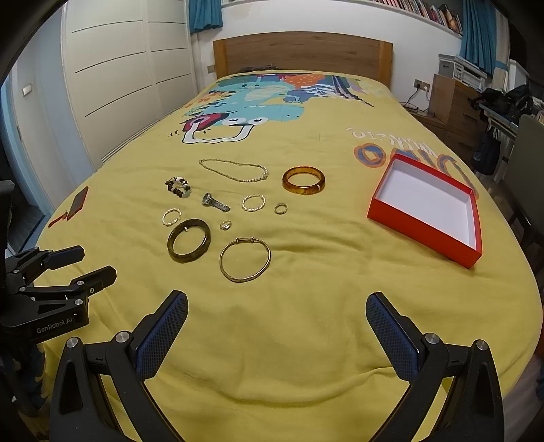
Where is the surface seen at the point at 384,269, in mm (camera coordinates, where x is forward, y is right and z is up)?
(245, 140, -49)

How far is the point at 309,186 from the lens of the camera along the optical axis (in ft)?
1.13

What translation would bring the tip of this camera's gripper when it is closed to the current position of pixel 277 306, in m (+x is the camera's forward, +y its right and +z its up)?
(0.091, 0.000, -0.046)

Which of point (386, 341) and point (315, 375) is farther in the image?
point (315, 375)

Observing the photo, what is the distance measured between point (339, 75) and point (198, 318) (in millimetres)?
1633

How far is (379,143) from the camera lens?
1.571 feet

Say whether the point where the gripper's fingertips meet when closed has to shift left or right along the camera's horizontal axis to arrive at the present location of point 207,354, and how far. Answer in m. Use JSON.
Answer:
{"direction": "left", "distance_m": 0.074}

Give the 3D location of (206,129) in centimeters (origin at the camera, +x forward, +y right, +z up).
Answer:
(61.4, -23.6, 34.3)

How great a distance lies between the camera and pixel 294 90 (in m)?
1.03

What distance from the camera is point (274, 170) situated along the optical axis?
0.40m

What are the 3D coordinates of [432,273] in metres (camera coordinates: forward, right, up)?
(0.228, 0.216, -0.058)

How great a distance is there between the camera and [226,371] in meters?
0.17

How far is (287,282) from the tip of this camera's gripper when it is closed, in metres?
0.12

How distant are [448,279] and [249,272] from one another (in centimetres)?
27.9

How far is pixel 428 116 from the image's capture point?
47.78 inches

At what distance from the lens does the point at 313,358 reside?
176mm

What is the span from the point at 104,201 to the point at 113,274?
40.1 cm

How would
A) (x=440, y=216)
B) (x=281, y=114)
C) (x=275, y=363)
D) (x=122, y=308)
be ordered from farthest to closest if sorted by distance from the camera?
(x=281, y=114) > (x=440, y=216) > (x=122, y=308) > (x=275, y=363)

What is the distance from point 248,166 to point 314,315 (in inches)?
12.75

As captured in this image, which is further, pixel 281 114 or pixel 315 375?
pixel 281 114

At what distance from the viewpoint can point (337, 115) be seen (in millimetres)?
660

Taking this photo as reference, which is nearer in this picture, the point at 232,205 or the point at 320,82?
the point at 232,205

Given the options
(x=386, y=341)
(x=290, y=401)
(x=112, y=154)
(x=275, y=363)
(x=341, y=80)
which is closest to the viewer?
(x=386, y=341)

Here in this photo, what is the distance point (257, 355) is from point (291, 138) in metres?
0.48

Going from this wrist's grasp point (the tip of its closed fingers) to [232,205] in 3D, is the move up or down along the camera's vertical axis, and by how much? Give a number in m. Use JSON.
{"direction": "up", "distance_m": 0.081}

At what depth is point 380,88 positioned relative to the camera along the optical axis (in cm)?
107.5

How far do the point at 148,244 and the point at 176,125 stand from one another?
0.66 m
